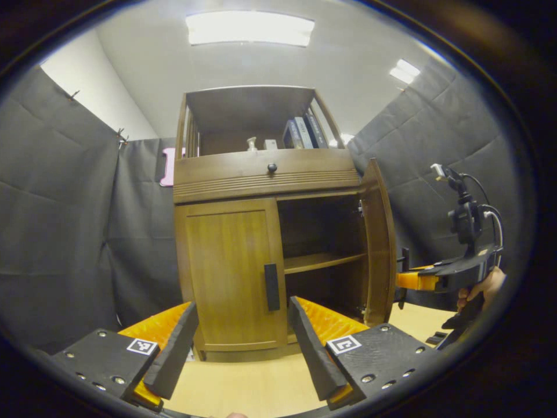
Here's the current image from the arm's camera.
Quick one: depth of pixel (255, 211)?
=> Close to 219 mm.
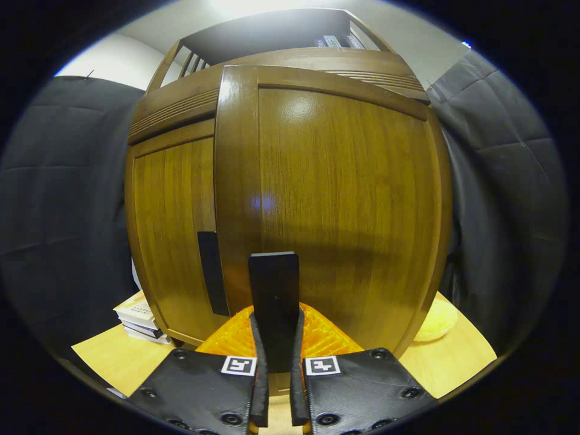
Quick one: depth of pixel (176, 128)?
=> Close to 254 mm.
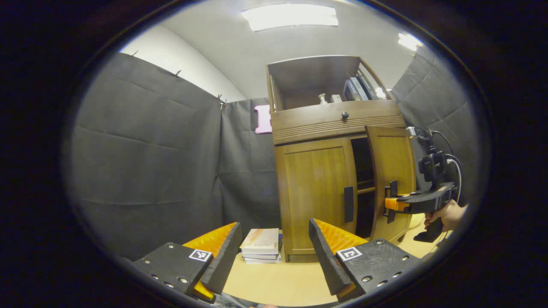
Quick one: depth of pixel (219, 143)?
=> Close to 1050 mm.
